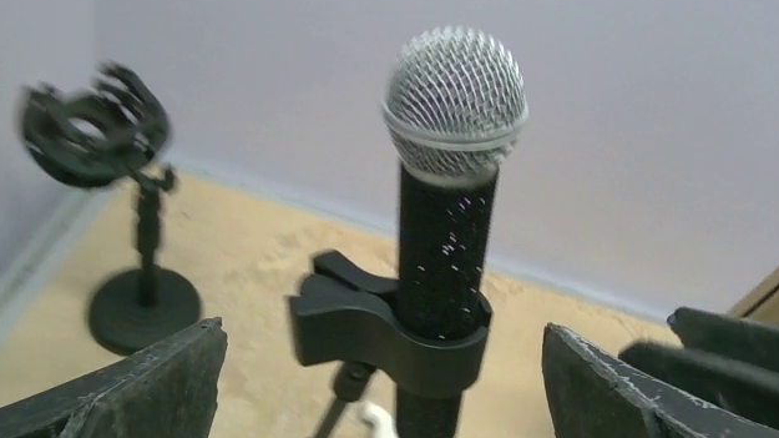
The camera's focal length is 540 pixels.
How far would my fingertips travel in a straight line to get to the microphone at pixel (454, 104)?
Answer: 3.1 inches
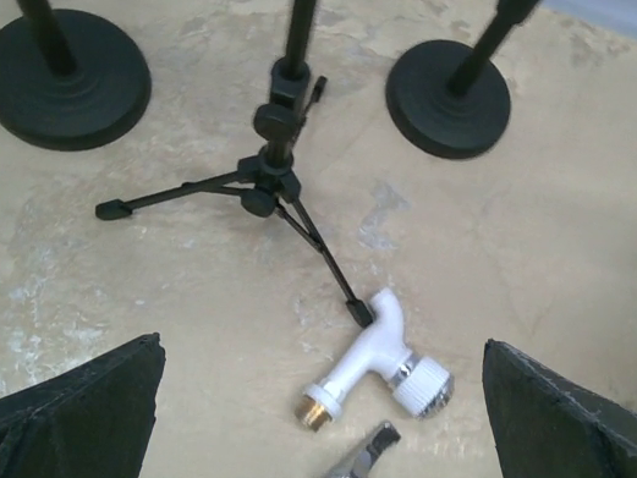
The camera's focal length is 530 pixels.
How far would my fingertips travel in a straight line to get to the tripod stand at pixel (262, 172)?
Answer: 7.8 inches
